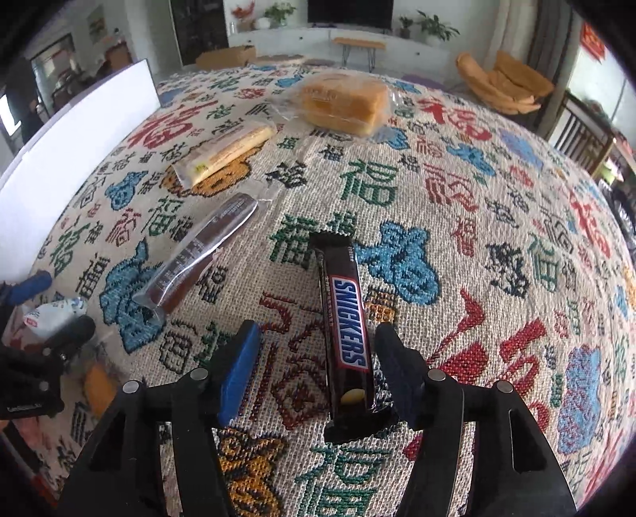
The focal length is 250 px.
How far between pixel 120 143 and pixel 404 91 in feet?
1.43

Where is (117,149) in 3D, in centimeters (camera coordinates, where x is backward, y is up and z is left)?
(-23.3, 15.9, 27.6)

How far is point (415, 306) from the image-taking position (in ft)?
0.42

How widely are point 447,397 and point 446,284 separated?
8.9 cm

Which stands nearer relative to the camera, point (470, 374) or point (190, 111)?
point (470, 374)

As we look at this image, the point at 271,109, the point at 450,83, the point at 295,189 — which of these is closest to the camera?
the point at 295,189

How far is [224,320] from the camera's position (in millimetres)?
124

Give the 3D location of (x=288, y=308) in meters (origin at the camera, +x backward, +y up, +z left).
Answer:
(-0.129, -0.024, 0.014)

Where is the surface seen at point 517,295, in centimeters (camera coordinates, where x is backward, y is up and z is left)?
(-13.0, -2.3, -14.5)

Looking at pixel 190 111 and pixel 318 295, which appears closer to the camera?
pixel 318 295

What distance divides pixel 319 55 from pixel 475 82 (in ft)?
5.13

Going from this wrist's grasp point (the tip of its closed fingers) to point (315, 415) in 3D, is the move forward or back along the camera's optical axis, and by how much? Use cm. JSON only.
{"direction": "back", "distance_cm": 2.9}

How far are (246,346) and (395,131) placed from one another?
0.791 feet

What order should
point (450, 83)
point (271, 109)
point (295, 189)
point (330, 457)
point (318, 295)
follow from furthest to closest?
point (450, 83)
point (271, 109)
point (295, 189)
point (318, 295)
point (330, 457)

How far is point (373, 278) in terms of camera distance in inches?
5.40

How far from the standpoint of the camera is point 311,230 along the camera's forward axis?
155mm

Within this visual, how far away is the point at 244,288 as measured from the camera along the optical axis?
0.13 metres

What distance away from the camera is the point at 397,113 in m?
0.24

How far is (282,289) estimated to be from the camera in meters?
0.13

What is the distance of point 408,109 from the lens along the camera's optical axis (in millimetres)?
255

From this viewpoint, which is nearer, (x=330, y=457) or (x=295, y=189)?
(x=330, y=457)

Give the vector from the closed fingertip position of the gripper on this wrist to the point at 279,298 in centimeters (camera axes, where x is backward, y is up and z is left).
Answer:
(-0.2, 1.7, 2.0)

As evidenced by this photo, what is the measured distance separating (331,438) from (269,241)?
0.11 metres

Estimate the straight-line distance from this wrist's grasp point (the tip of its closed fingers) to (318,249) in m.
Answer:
0.04

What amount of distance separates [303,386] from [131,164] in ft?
0.93

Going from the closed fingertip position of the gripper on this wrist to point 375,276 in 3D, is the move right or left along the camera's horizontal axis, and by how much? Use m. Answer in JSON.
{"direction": "right", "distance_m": 0.034}

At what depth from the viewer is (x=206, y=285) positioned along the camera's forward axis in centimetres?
13.6
